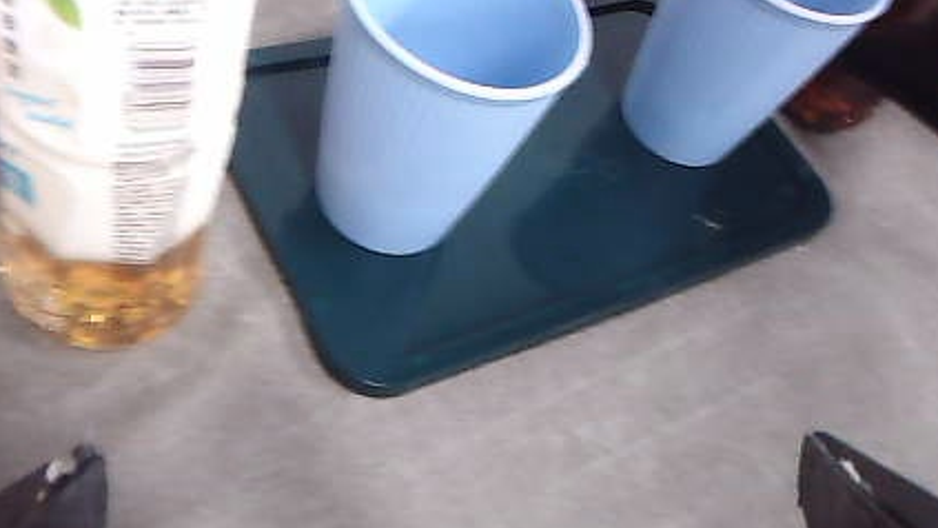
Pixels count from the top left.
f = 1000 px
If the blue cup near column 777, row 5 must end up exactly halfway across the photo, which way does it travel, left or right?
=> left
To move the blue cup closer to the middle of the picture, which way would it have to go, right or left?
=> left
